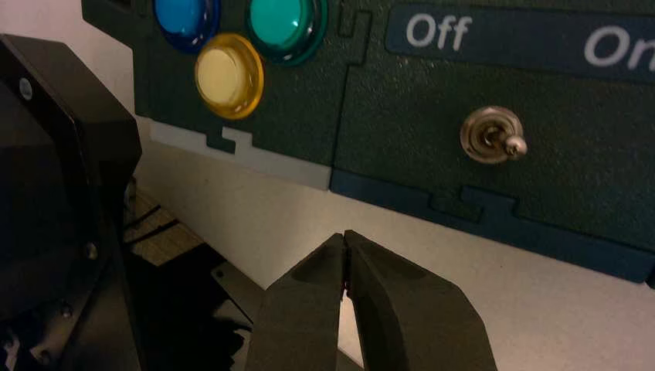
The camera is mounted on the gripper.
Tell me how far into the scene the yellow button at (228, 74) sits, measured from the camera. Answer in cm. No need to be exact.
approximately 12 centimetres

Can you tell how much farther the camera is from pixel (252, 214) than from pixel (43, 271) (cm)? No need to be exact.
approximately 9 centimetres

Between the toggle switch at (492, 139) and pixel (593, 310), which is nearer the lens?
the toggle switch at (492, 139)

